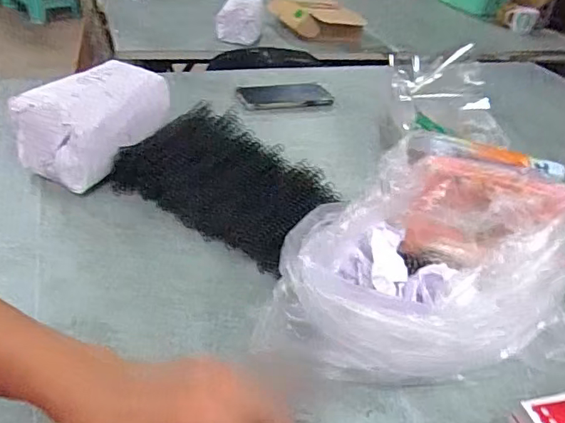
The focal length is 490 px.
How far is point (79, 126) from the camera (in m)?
0.578
